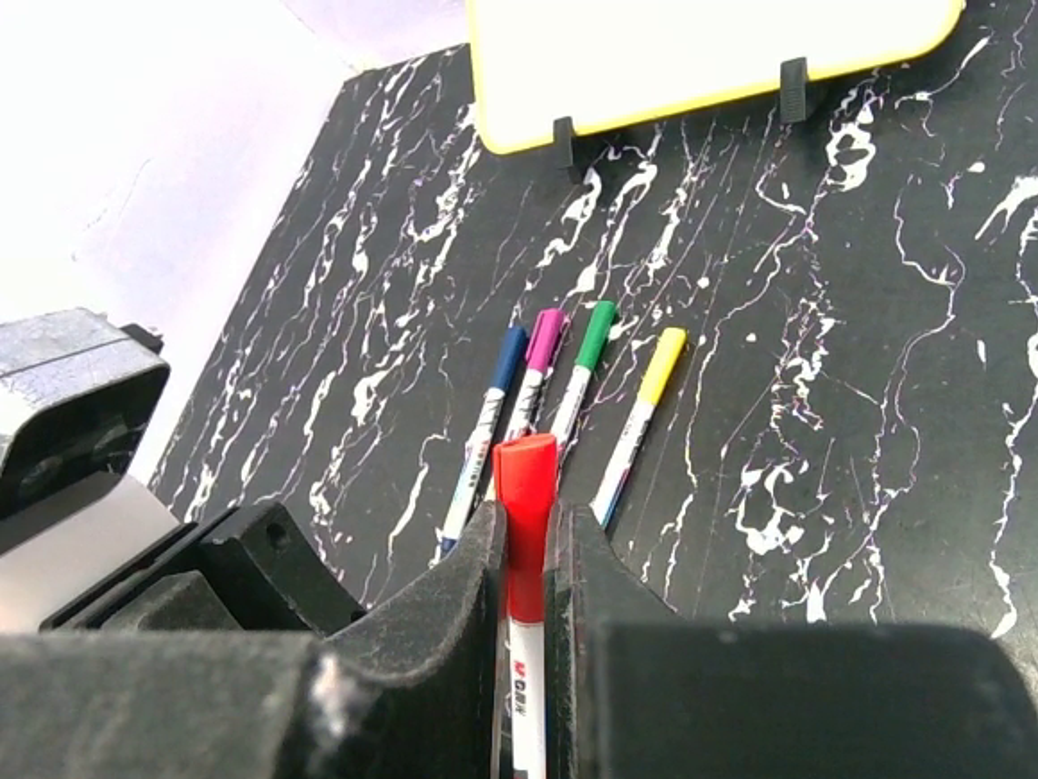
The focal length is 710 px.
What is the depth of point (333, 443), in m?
0.505
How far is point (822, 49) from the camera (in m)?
0.353
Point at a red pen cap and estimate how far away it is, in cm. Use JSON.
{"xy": [527, 461], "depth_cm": 14.0}
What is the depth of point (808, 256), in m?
0.350
